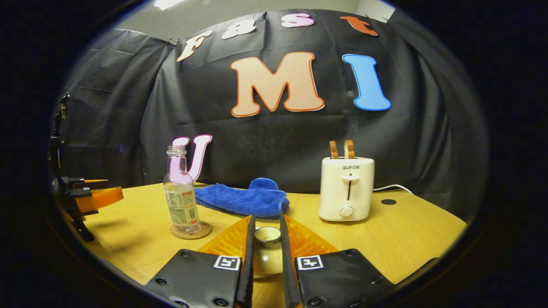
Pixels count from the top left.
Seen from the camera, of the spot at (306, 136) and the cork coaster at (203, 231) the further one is the spot at (306, 136).
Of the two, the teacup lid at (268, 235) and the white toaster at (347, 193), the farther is the white toaster.
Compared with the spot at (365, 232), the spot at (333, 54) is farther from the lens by twenty-five centimetres.
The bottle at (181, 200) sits twenty-two centimetres from the camera.
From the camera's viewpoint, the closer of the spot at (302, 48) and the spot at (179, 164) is the spot at (179, 164).
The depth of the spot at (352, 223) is twenty-eight centimetres.
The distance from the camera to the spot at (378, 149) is forty-six centimetres.
